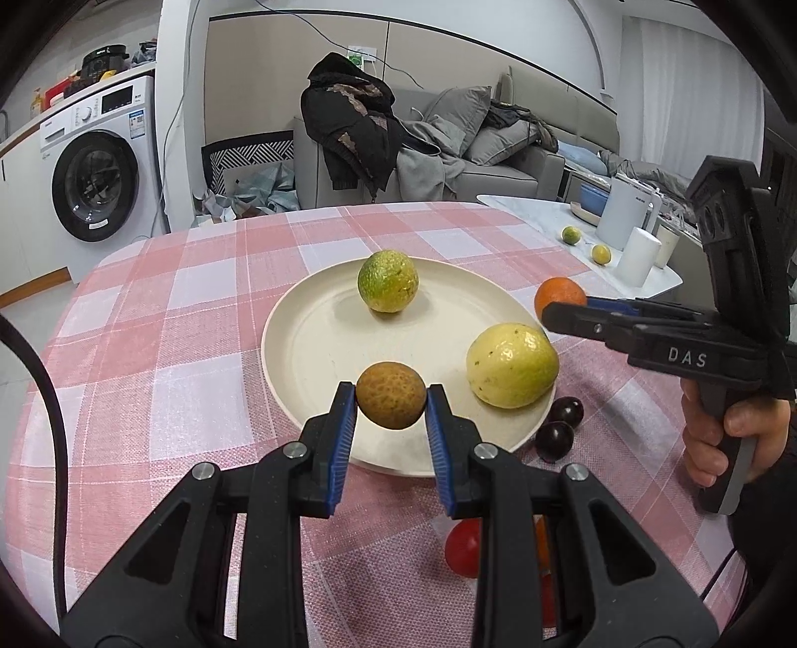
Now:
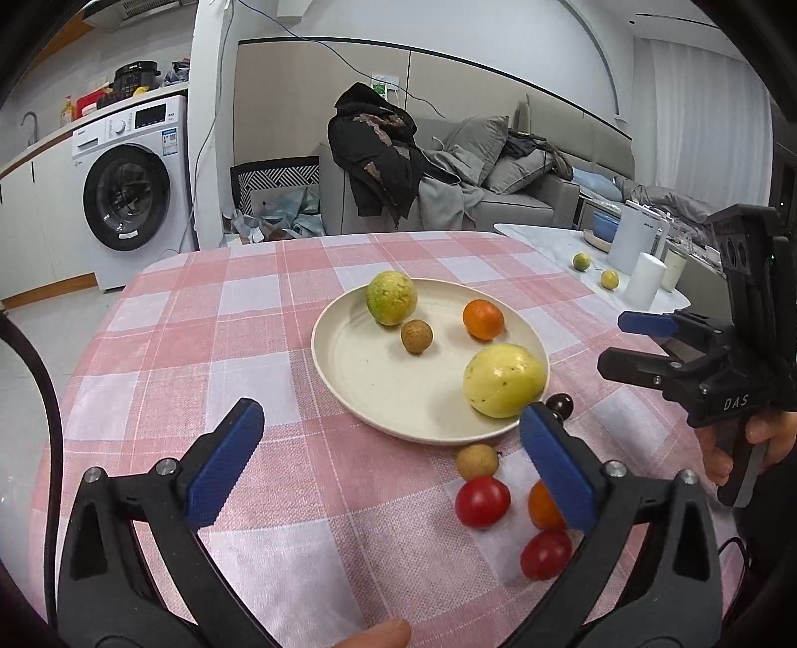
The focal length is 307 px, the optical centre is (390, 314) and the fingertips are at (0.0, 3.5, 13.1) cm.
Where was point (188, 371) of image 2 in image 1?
[133, 382]
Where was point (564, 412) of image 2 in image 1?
[573, 419]
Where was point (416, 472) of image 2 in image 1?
[396, 508]
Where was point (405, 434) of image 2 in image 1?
[381, 466]
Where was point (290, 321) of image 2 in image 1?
[245, 313]
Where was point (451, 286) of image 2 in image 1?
[434, 264]
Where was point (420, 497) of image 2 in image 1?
[401, 538]
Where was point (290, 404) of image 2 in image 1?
[242, 421]
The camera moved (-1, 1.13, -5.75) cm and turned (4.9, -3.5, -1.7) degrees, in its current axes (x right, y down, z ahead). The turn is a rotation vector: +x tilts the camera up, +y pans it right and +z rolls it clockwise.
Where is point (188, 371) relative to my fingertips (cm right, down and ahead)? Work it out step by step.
Match in image 1: (133, 382)
Lens distortion: too large to triangulate
Depth by eye ≈ 25.4 cm
Right of the camera ≈ -20.1 cm
Down from the camera ≈ 5.7 cm
Offset = (right, down, depth) - fingertips = (-20.1, 5.7, 25.4) - (0.0, 3.5, 13.1) = (-20.1, 2.2, 12.3) cm
Would the fingertips close on that exact spot? no
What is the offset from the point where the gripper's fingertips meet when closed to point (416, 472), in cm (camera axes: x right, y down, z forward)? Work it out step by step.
Match in image 1: (396, 508)
Lens distortion: too large to triangulate
Depth by eye ≈ 20.3 cm
Right of the camera ≈ 1.9 cm
Down from the camera ≈ 11.5 cm
Offset = (right, down, depth) - fingertips = (1.9, 11.5, 20.3) - (0.0, 3.5, 13.1) = (1.9, 8.0, 7.2) cm
Would the fingertips close on that exact spot? no
